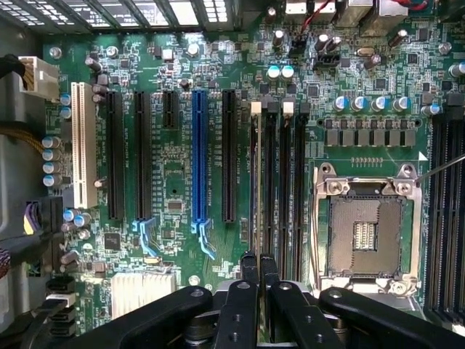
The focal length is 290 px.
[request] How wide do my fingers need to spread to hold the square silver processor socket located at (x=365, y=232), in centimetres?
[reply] I'd put it at 4.8 centimeters.
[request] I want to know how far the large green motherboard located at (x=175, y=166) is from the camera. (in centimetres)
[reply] 20.5 centimeters, roughly.
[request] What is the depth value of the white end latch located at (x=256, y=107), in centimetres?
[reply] I'd estimate 18.1 centimeters.
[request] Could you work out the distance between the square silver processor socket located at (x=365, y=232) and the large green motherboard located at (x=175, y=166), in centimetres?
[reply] Just about 14.2 centimeters.
